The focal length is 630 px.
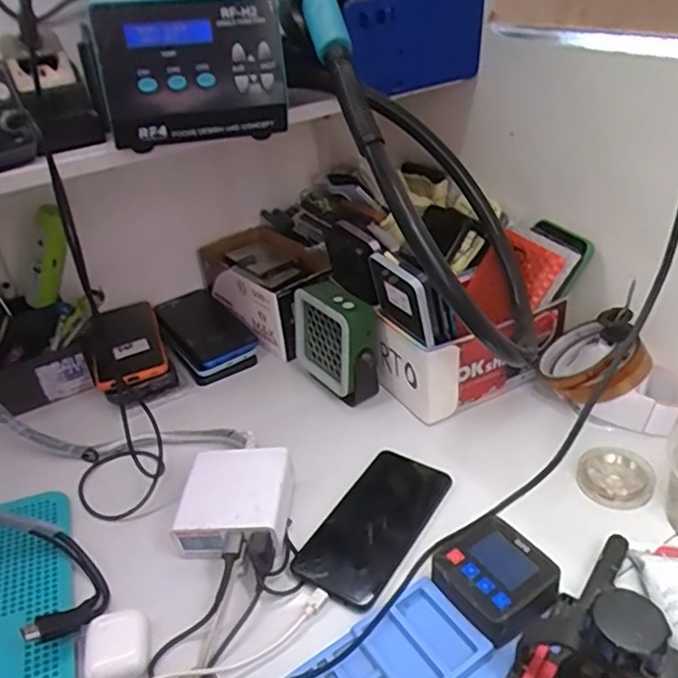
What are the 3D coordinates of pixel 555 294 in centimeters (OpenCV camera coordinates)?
(21.7, -4.5, 62.9)

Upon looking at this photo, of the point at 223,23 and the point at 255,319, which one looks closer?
the point at 223,23

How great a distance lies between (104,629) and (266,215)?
564 mm

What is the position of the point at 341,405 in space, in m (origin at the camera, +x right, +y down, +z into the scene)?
(0.002, 0.072, 0.677)

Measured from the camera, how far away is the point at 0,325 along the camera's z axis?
692 mm

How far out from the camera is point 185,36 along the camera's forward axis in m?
0.508

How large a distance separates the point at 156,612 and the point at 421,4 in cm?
59.1

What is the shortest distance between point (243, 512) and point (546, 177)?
448 millimetres

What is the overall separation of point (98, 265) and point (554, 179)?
0.612 metres

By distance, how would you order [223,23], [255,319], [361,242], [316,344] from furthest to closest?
[255,319], [316,344], [361,242], [223,23]

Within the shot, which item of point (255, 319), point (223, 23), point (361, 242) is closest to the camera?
point (223, 23)

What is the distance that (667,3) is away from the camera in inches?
6.96

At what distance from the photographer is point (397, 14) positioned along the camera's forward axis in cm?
60.5

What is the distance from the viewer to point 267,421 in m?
0.677

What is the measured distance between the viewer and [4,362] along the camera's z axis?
68.7cm

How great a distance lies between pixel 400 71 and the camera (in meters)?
0.638

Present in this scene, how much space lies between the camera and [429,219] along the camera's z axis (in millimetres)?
763

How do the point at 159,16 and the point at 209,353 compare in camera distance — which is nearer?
the point at 159,16

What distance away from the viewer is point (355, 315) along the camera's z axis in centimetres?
61.7

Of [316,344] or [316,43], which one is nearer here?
[316,43]

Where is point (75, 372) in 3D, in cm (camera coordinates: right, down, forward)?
(-30.7, 3.9, 73.0)

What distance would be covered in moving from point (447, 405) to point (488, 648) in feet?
0.828
